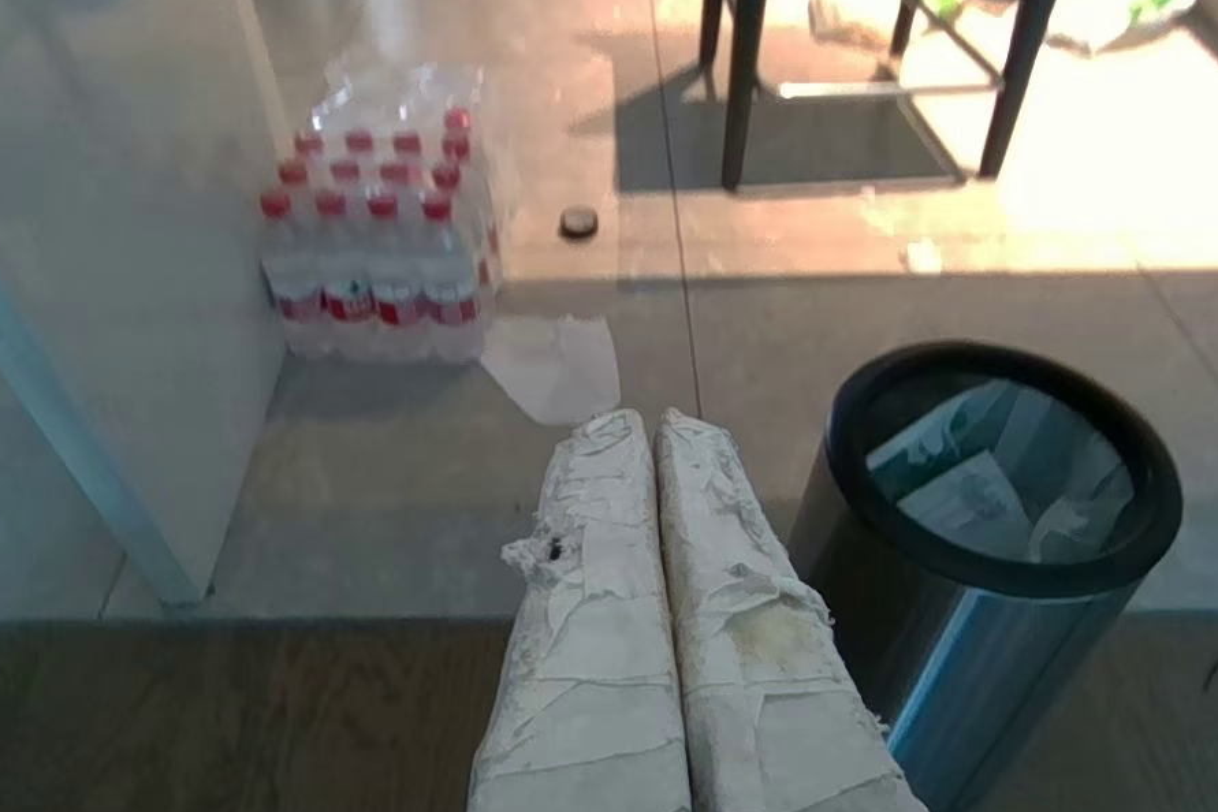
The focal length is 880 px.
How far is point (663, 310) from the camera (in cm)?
118.8
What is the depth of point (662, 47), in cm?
172.9
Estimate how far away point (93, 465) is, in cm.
73.8
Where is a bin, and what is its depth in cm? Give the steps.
Location: (993, 569)
Edge pixels: (823, 454), (1086, 653)
Size in the image = √((1086 - 823)² + (653 - 454)²) = 330 px
True size ≈ 20.6 cm
Distance = focal length · true size / size in the image = 880 · 20.6 / 330 = 54.9 cm
